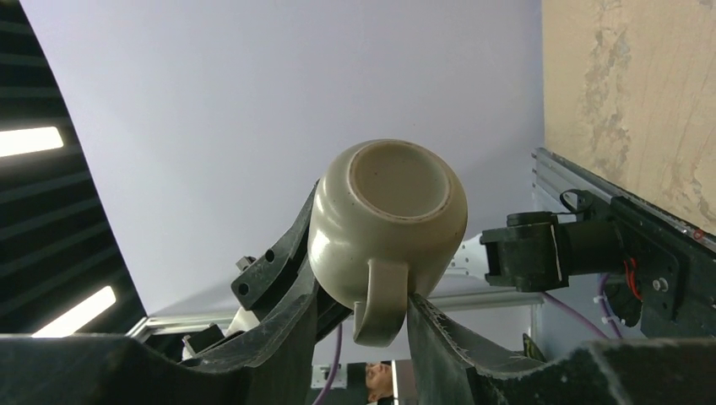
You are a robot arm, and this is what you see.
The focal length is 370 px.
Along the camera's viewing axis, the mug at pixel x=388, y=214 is 130 mm out.
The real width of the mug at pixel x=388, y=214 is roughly 60 mm.
